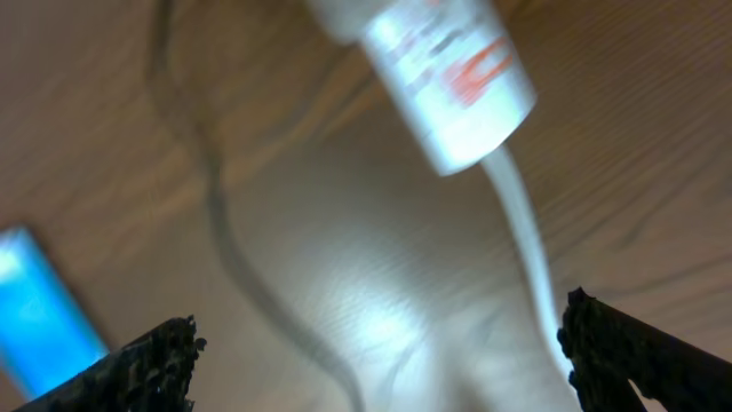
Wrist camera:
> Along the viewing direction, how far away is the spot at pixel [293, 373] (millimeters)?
299 millimeters
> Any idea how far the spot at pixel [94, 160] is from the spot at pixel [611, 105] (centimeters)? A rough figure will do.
37 centimeters
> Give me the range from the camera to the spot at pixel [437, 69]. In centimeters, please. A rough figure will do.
22 centimeters
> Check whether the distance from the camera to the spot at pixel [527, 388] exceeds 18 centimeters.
yes
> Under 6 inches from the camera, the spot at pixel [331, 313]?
no
